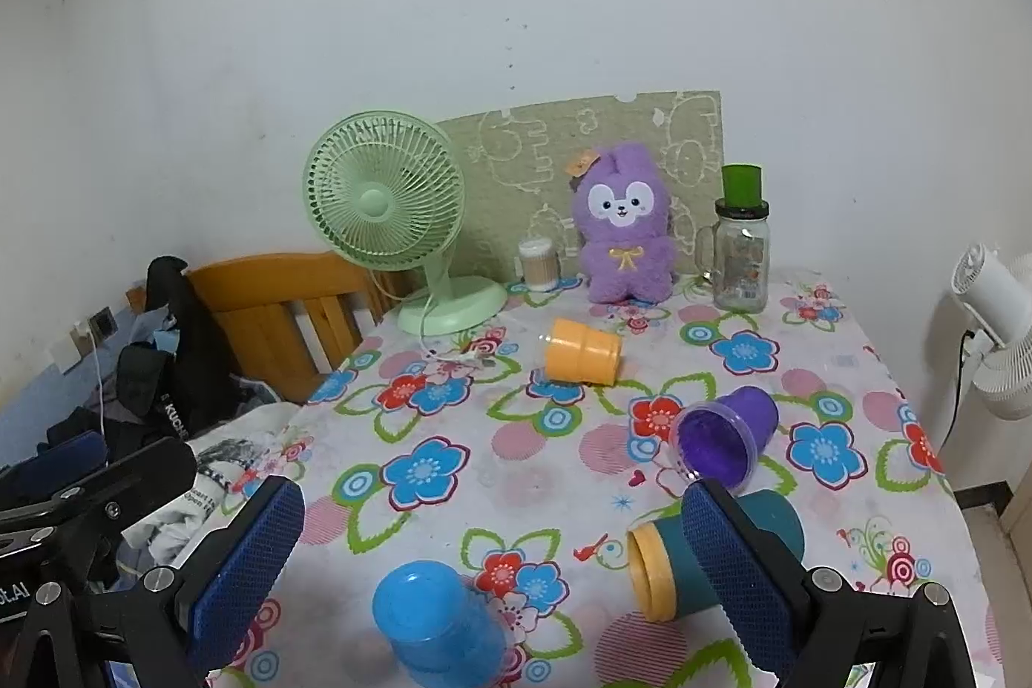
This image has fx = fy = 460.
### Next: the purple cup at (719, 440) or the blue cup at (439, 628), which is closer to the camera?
The blue cup.

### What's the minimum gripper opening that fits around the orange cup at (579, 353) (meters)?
0.075 meters.

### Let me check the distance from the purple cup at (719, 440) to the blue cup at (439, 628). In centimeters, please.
27.6 centimeters.

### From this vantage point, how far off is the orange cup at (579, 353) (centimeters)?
44.7 centimeters.

